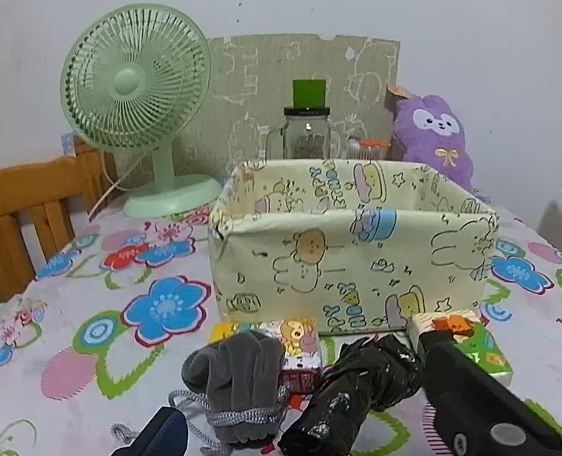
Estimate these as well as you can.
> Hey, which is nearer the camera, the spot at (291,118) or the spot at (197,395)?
The spot at (197,395)
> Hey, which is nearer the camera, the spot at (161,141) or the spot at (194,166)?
The spot at (161,141)
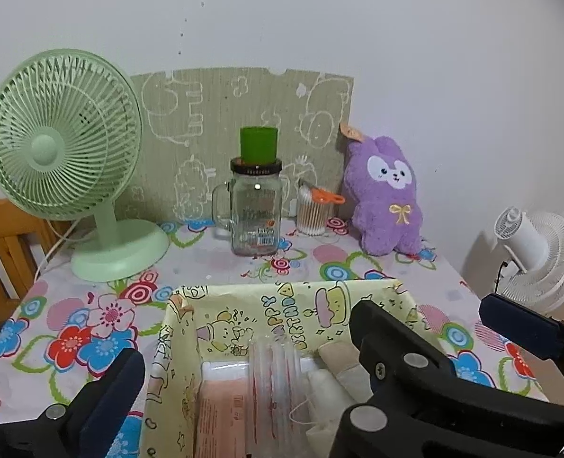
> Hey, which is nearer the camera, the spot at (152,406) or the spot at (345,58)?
The spot at (152,406)
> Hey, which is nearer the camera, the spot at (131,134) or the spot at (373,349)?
The spot at (373,349)
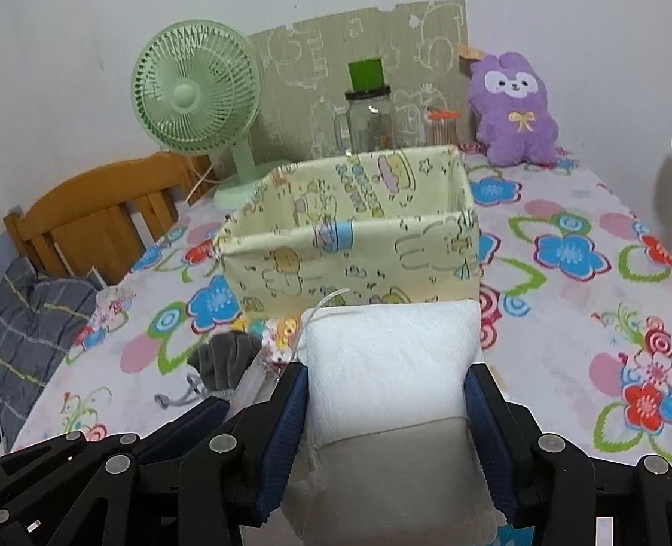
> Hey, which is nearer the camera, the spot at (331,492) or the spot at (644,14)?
The spot at (331,492)
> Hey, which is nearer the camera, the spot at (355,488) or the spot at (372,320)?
The spot at (355,488)
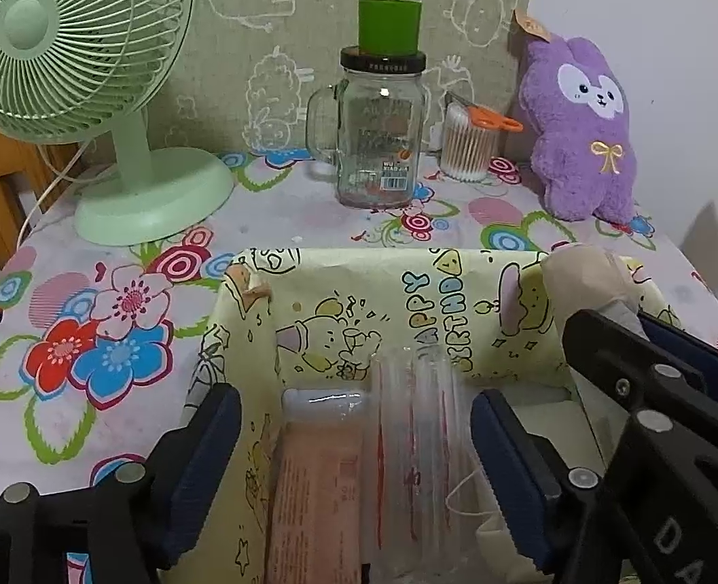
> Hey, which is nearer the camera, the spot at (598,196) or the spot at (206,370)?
The spot at (206,370)
